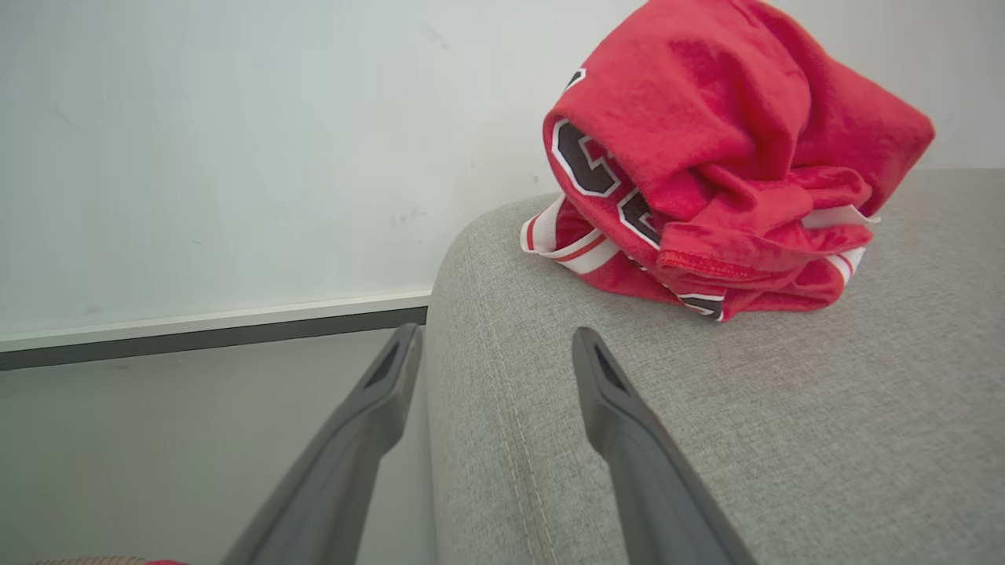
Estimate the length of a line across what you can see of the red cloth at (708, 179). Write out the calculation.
True span ≈ 13.8 cm
Endpoints: (640, 295), (799, 26)
Span in pixels = √((799 - 640)² + (295 - 26)²) = 312 px
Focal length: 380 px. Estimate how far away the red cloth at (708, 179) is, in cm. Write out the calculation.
Depth = focal length × true span / span in pixels = 380 × 13.8 / 312 = 16.8 cm
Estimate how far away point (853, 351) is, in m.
0.151
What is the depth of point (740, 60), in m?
0.145
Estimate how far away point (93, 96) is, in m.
0.390
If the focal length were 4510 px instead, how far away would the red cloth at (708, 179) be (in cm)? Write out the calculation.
Depth = focal length × true span / span in pixels = 4510 × 13.8 / 312 = 199.5 cm
